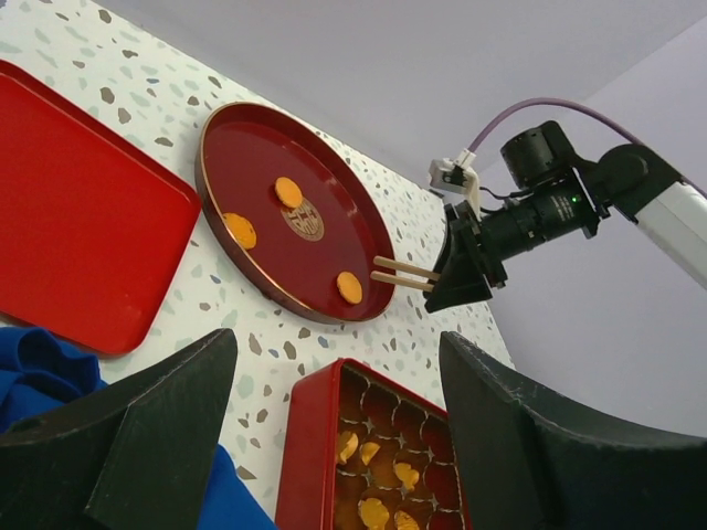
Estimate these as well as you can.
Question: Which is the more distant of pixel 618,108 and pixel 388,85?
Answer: pixel 618,108

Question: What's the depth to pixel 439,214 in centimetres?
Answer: 92.8

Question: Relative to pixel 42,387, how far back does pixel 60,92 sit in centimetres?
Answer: 13.6

